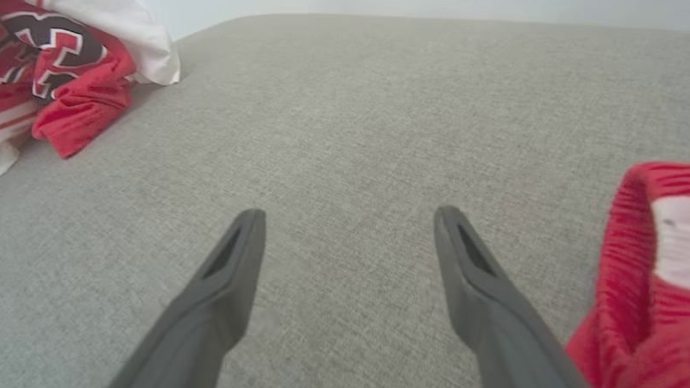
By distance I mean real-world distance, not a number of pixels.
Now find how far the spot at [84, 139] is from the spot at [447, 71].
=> 255 millimeters
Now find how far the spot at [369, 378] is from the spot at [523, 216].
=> 79 millimeters
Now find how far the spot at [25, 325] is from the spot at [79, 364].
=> 49 millimeters
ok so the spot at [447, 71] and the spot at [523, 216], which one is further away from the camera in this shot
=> The spot at [447, 71]
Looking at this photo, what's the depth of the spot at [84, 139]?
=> 306 millimeters
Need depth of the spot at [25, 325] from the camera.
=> 189 millimeters
